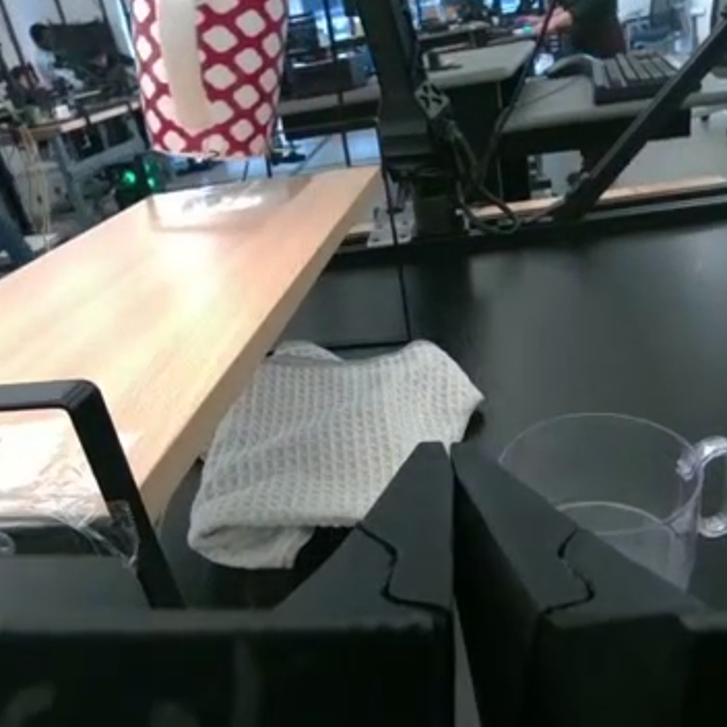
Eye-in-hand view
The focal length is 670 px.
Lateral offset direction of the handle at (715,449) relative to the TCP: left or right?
right

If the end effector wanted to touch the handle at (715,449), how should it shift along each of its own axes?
Right: 11.0 centimetres, then down: 5.8 centimetres, then forward: 12.3 centimetres.

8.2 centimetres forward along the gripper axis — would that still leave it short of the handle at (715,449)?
Yep.

